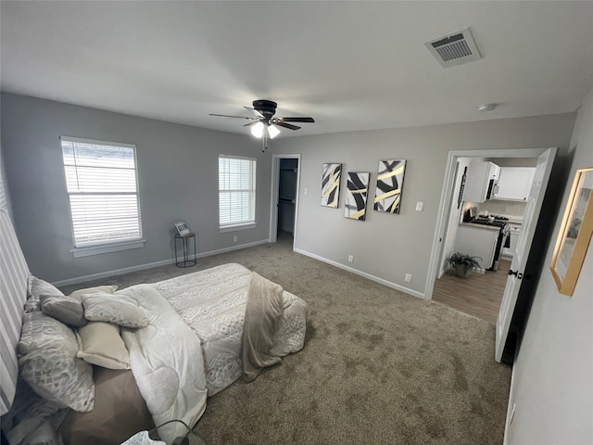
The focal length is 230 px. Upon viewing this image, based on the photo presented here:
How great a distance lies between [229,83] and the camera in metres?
1.97

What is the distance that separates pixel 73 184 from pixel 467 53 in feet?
14.2

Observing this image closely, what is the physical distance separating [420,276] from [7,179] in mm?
5294

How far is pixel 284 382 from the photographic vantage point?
1.90 metres

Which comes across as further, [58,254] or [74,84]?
[58,254]

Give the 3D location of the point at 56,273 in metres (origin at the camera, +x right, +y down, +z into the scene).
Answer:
(-3.22, 0.69, 3.08)

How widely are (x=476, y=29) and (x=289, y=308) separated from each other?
229 centimetres

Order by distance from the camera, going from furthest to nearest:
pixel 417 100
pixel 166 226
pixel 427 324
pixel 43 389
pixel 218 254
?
1. pixel 218 254
2. pixel 166 226
3. pixel 427 324
4. pixel 417 100
5. pixel 43 389

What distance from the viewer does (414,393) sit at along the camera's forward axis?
6.12 feet

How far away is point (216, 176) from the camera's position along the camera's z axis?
4445mm

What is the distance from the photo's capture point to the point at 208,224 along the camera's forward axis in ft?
14.8

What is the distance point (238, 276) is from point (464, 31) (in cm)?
259

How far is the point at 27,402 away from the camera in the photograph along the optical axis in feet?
3.62

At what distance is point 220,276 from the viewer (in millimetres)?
2561

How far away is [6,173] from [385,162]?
4718mm

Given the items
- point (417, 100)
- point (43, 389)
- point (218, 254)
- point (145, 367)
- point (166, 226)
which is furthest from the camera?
point (218, 254)

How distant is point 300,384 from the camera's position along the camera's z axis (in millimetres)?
1894

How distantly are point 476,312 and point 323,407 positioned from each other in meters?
2.59

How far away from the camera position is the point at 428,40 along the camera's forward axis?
1.23 m

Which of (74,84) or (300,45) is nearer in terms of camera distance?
(300,45)

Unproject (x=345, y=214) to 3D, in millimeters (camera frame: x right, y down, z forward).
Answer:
(860, -139, 4066)

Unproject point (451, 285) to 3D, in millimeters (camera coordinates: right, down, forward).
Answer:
(2590, 1044, 3840)

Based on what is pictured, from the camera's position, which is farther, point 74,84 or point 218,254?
point 218,254
